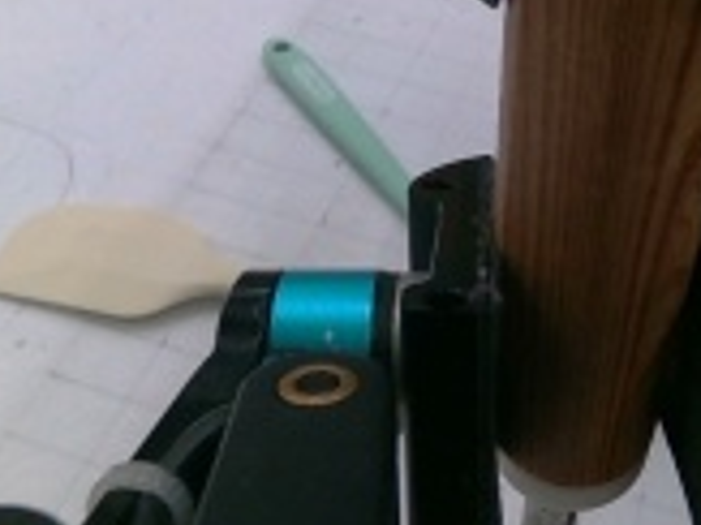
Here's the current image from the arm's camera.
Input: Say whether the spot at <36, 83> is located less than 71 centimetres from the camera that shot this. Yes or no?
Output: Yes
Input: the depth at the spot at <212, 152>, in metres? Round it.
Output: From the viewpoint of this photo, the spot at <212, 152> is 0.33 metres away.
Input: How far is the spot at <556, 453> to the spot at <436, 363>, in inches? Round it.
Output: Straight-line distance, the spot at <556, 453> to the spot at <436, 363>: 1 inch.
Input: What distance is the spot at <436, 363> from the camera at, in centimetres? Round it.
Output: From the viewpoint of this photo, the spot at <436, 363> is 8 centimetres away.
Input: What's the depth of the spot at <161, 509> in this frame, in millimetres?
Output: From the lens, the spot at <161, 509> is about 68 millimetres away.
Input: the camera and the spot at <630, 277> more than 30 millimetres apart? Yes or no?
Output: Yes
